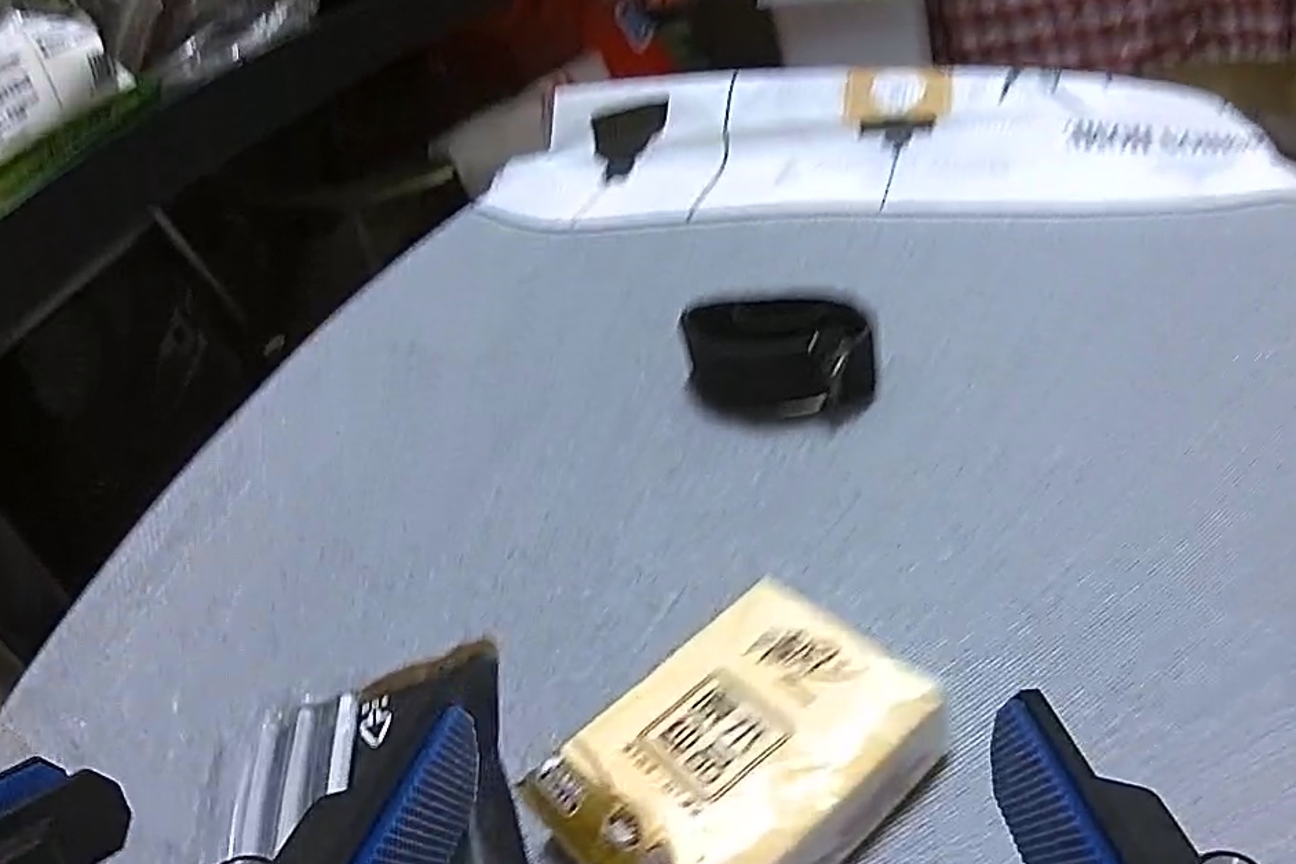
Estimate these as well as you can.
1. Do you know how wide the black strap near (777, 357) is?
4.3 cm
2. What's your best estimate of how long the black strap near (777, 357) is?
6.0 cm
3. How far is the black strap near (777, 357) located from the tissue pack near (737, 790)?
14.5 cm
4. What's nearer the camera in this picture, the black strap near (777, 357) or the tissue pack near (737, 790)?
The tissue pack
